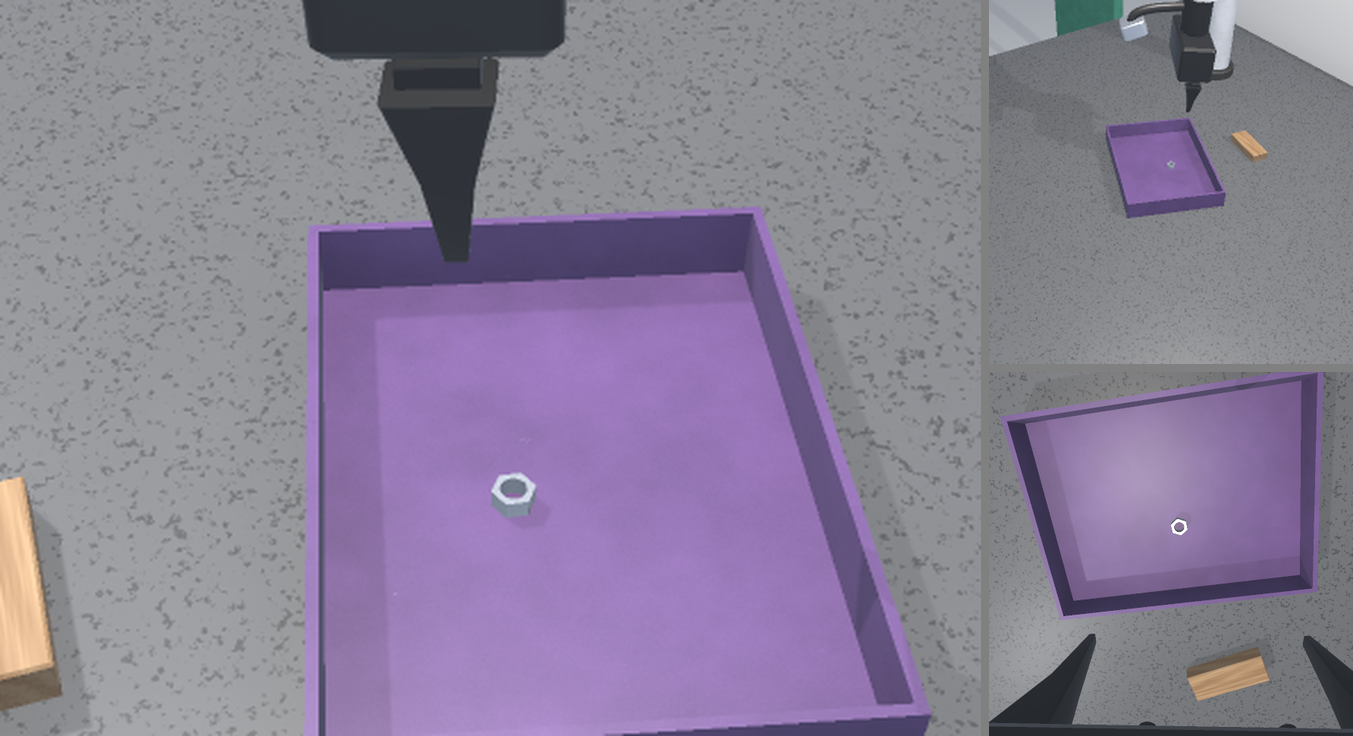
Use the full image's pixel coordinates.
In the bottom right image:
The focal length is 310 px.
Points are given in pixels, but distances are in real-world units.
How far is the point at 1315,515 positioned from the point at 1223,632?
0.474 ft

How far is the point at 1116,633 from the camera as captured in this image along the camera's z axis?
12.35 inches

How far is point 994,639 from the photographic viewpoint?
0.318 m

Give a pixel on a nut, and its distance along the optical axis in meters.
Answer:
[1178,531], 0.268 meters

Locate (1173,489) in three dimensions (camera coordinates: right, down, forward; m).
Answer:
(0.002, -0.054, 0.260)

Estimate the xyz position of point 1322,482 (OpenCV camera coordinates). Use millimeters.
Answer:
(128, -60, 260)

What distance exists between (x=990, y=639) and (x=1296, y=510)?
326mm

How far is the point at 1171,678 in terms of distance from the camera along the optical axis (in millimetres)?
333

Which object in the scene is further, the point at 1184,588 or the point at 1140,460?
the point at 1184,588

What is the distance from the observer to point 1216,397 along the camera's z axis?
0.774 ft

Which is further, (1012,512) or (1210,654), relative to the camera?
(1210,654)

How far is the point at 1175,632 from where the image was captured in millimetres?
312

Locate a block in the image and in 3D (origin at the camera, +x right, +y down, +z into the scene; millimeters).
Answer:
[1227, 674], at (57, 121, 309)

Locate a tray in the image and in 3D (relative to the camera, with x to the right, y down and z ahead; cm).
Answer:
[1166,472], at (-0.4, -6.8, 25.6)

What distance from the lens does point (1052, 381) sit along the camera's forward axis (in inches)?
9.31

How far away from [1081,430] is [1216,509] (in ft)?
0.419

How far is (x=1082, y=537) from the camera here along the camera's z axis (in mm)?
276

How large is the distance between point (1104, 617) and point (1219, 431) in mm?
202

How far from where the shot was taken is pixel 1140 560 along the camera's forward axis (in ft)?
0.929
